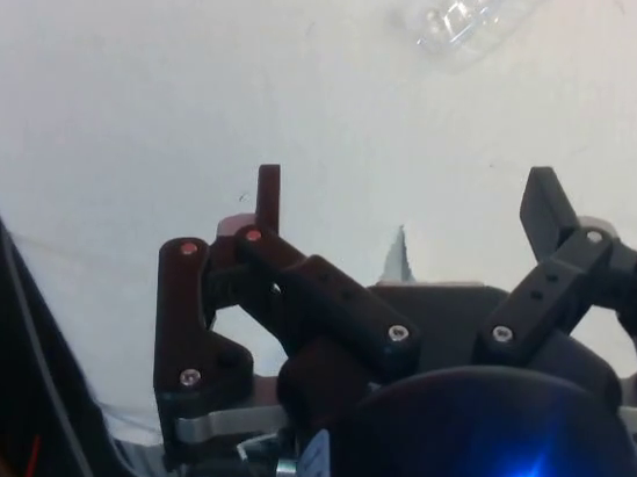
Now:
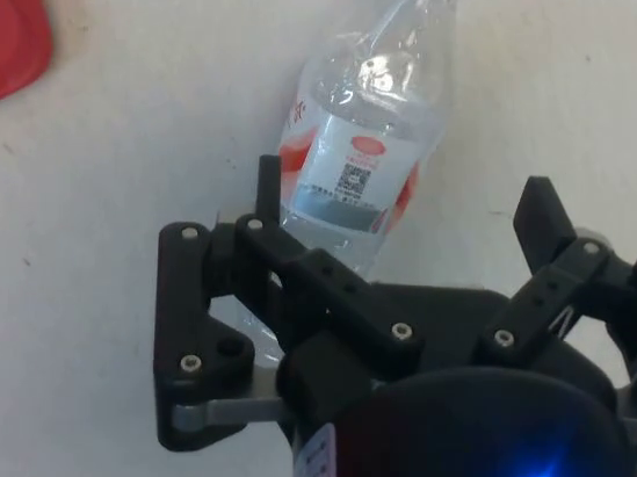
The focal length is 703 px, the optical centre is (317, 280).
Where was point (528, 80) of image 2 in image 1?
out of view
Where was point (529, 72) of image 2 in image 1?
out of view
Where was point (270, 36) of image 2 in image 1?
out of view
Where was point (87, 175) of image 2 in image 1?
out of view
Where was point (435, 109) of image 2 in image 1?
out of view
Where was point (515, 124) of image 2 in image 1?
out of view
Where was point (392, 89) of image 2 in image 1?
out of view
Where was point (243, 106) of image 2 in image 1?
out of view
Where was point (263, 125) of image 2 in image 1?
out of view
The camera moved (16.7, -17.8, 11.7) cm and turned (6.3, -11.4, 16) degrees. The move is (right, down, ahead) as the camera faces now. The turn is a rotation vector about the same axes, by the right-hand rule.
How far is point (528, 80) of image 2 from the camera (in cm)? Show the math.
In image 1: out of view, so can't triangulate
Depth by eye ~ 33.4 cm
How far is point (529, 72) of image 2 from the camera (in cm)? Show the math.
In image 1: out of view, so can't triangulate
Depth by eye ~ 33.2 cm
